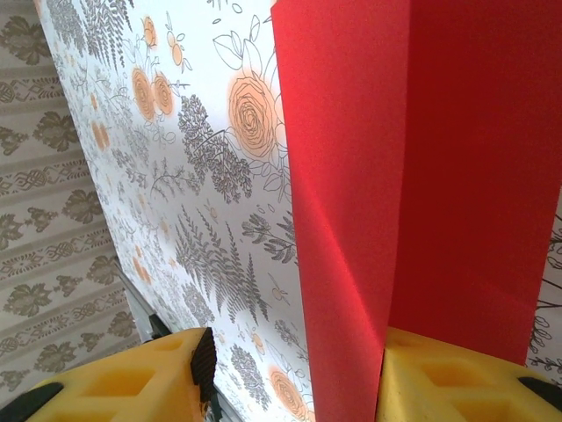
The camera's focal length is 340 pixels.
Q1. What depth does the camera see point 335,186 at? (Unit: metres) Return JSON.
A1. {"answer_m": 0.133}

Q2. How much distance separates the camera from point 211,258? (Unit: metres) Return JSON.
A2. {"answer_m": 0.272}

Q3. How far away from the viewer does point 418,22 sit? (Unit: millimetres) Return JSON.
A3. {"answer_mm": 90}

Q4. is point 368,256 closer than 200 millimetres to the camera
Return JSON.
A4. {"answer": true}

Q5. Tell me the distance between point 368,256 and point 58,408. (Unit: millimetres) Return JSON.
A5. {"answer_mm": 103}

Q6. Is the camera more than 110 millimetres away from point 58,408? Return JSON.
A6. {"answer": false}

